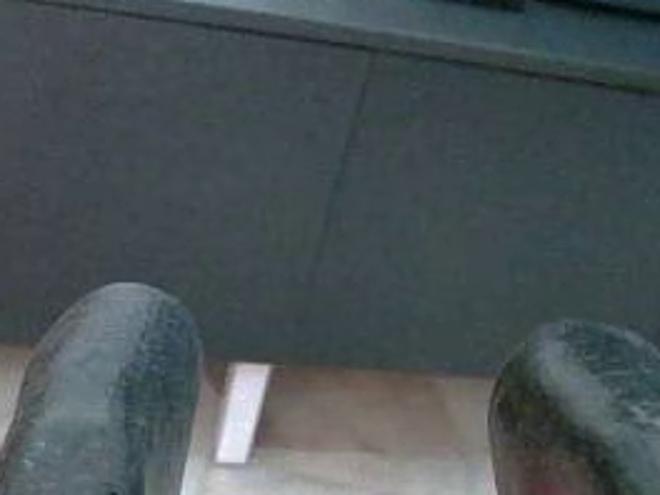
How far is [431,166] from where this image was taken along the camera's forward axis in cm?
89.1

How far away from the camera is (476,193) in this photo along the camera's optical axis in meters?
0.913

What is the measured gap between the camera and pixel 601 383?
0.274 feet

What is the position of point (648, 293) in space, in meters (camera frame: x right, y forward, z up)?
(0.310, 1.012, -0.045)

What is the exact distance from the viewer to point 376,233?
91.8 cm

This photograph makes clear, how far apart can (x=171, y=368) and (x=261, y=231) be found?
31.72 inches

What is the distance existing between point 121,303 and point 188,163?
2.502ft

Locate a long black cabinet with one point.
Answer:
(118, 148)

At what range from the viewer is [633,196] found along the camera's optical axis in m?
0.942

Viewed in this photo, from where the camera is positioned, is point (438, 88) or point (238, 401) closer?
point (438, 88)

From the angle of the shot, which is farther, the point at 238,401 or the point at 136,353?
the point at 238,401

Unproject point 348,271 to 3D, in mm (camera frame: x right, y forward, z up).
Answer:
(17, 934, -21)

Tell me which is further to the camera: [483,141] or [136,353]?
[483,141]

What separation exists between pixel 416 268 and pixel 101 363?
2.850ft

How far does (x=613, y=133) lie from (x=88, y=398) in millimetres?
875

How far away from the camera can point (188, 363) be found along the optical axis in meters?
0.100

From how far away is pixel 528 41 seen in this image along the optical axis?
877 mm

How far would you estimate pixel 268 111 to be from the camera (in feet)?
2.754
